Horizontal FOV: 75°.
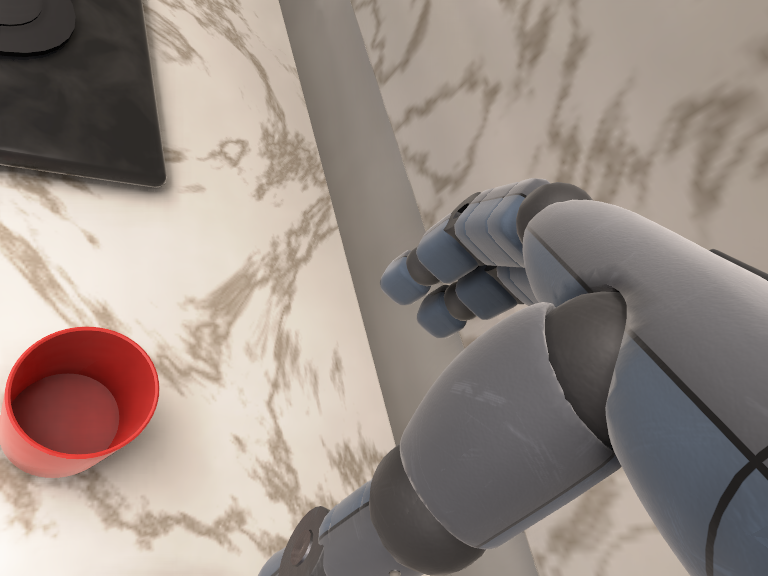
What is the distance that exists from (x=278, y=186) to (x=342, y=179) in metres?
0.418

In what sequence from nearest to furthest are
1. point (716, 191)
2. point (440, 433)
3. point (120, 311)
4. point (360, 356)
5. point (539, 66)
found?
1. point (440, 433)
2. point (120, 311)
3. point (716, 191)
4. point (360, 356)
5. point (539, 66)

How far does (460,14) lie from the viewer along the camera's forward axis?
684 mm

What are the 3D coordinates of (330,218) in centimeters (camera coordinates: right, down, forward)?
(-6.6, -8.6, 61.7)

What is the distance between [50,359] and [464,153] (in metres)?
0.529

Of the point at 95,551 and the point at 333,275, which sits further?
the point at 333,275

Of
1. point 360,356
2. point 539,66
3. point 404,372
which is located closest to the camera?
point 360,356

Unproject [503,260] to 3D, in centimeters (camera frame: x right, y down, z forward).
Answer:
(3.3, -0.8, 13.6)

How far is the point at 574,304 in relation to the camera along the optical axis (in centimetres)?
7.4

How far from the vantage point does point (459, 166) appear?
679 millimetres

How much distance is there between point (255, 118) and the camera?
61.0 centimetres

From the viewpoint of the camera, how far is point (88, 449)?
353 millimetres

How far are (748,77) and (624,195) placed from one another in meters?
0.137

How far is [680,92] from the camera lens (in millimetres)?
475

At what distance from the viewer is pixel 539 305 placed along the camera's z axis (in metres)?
0.078

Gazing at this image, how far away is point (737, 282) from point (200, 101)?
1.978 ft

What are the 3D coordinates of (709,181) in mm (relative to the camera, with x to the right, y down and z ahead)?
(298, -97, 455)

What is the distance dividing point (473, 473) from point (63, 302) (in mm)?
414

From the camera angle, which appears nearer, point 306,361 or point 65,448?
point 65,448

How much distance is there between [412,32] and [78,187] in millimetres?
536

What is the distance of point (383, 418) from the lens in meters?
0.537

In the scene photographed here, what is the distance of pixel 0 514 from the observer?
1.041 ft
